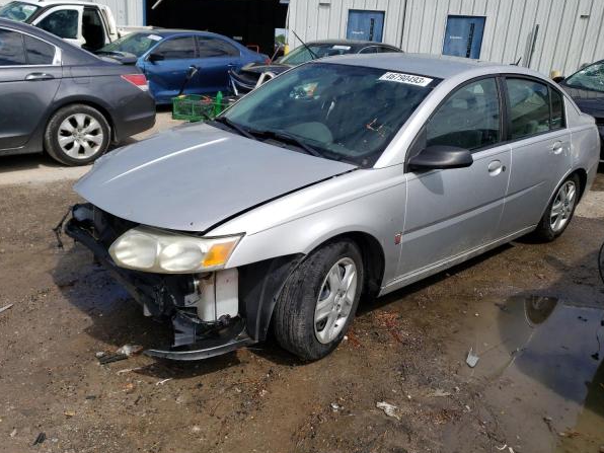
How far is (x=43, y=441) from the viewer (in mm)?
2578

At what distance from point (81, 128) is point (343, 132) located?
423cm

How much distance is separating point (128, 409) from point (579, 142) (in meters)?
4.21

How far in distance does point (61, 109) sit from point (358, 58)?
3.77 meters

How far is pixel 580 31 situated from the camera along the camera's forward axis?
15.0 meters

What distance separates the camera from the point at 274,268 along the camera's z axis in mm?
2833

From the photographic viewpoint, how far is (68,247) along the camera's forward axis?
4.53m

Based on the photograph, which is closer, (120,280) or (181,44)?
(120,280)

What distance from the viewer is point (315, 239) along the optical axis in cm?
291

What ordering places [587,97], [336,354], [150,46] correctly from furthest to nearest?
1. [150,46]
2. [587,97]
3. [336,354]

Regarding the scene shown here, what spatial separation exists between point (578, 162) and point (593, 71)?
545cm

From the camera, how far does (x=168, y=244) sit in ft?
8.88

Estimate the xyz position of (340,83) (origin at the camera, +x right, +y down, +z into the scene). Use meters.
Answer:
(0.26, -0.98, 3.93)

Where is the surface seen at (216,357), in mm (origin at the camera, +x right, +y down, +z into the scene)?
(-484, 739, 3252)

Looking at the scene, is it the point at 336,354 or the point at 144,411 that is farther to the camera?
the point at 336,354

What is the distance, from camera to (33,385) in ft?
9.68

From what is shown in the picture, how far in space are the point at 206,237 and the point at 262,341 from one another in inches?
30.6

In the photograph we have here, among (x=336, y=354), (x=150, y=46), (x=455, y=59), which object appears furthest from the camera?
(x=150, y=46)

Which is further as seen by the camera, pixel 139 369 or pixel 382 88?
pixel 382 88

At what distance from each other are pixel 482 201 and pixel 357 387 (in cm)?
166

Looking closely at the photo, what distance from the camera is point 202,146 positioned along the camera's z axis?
3.55m

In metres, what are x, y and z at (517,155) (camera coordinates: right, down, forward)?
(1.57, -0.52, 4.18)

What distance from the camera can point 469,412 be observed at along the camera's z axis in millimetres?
2937
